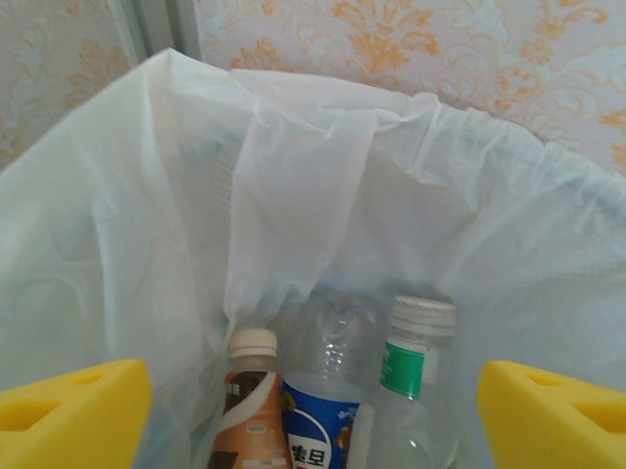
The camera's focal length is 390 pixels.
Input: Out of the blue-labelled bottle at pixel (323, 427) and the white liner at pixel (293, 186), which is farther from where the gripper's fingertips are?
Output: blue-labelled bottle
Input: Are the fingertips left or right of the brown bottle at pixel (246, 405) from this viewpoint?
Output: right
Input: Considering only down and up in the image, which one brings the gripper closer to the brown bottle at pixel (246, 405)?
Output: down
